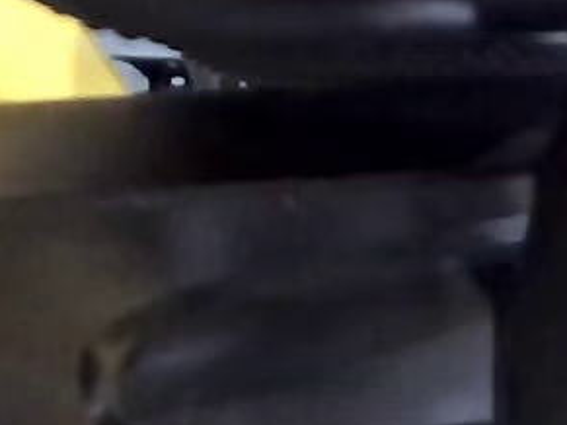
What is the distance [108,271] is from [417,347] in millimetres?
52

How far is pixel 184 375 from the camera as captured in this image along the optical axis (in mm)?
108

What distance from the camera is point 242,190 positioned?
0.300ft

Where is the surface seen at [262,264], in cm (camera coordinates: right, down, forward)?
(-0.3, 0.8, 9.6)

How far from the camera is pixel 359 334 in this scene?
101mm

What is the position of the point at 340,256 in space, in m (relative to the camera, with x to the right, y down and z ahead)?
(0.009, 0.007, 0.095)

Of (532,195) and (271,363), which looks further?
(271,363)

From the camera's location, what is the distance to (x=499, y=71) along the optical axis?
0.07 meters

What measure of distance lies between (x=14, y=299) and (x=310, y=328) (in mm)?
48

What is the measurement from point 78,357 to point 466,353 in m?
0.07

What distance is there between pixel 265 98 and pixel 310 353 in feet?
0.14

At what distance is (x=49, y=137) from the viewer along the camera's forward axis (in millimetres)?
104

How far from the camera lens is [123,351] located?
10.8cm

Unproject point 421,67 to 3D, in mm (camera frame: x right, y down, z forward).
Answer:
(17, -18, 72)

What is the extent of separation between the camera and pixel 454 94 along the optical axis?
82 millimetres

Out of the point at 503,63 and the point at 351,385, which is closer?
the point at 503,63

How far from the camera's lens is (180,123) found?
0.10 metres

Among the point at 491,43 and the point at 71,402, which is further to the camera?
the point at 71,402

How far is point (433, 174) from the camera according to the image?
0.09m
